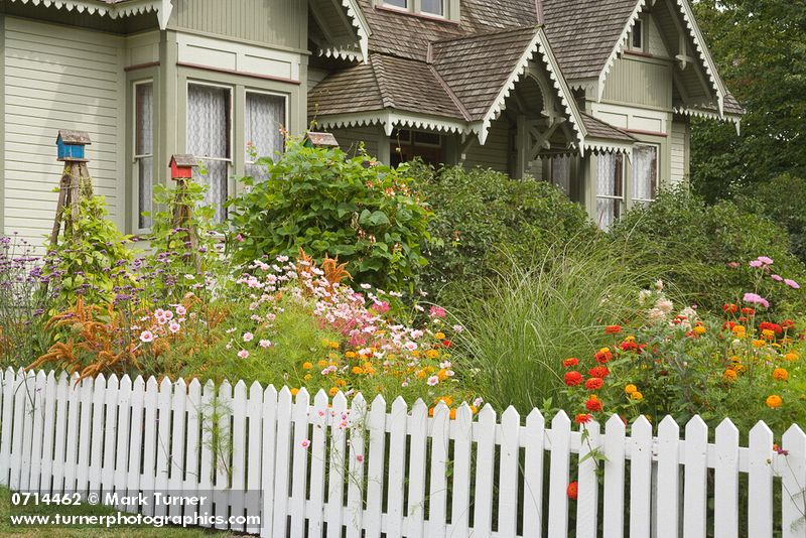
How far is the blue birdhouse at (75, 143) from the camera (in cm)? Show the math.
Edge pixels: (55, 143), (91, 143)
Physical size ≈ 31.2 cm
Size in the image = 91 − 55 = 36 px
Focal length ≈ 1190 px
Distance = focal length × physical size / size in the image = 1190 × 31.2 / 36 = 1031.3 cm
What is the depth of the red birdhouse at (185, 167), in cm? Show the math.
Edge pixels: (168, 164), (198, 164)
Physical size ≈ 28.1 cm
Size in the image = 198 − 168 = 30 px
Distance = focal length × physical size / size in the image = 1190 × 28.1 / 30 = 1114.6 cm
